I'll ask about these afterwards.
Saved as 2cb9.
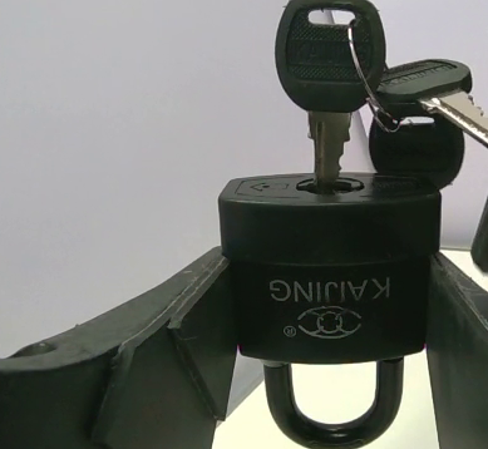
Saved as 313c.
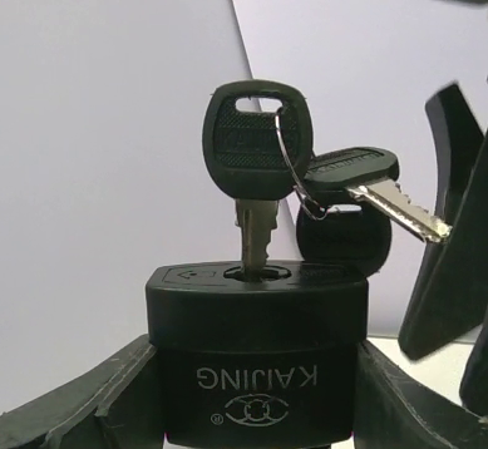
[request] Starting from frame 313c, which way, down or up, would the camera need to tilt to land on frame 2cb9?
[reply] down
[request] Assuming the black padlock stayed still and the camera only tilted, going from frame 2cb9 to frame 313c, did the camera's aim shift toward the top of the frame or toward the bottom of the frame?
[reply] toward the top of the frame
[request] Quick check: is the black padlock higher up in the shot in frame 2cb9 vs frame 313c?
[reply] yes
